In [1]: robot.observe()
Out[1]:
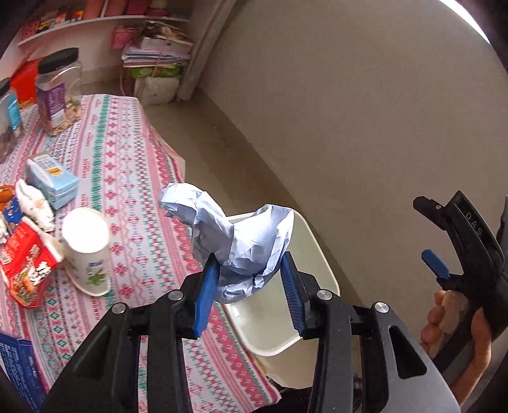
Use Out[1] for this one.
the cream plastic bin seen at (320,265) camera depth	35.7cm
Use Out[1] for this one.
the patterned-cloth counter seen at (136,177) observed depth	27.4cm
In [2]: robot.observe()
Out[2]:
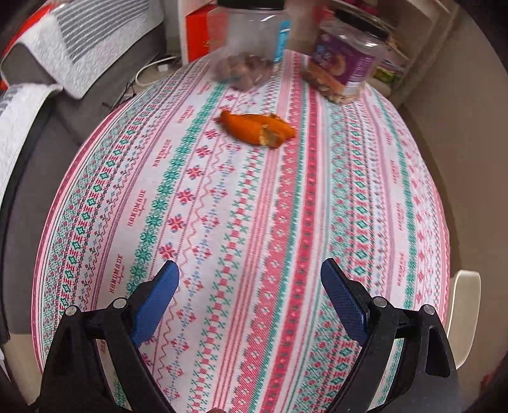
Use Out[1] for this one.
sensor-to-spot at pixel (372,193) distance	48.3cm
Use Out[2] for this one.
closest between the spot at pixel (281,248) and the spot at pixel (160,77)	The spot at pixel (281,248)
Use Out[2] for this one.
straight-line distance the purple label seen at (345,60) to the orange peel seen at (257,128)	18.5cm
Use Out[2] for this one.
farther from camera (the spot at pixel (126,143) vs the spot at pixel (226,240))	The spot at pixel (126,143)
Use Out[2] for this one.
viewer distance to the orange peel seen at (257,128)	20.4cm
